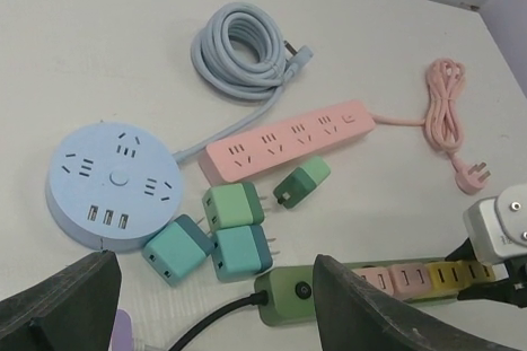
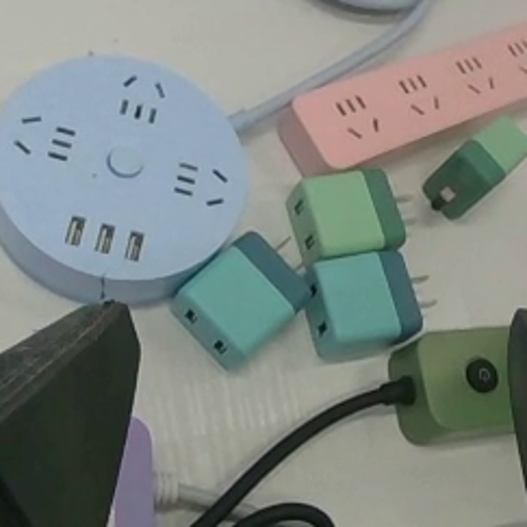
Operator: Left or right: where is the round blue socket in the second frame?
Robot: Left.
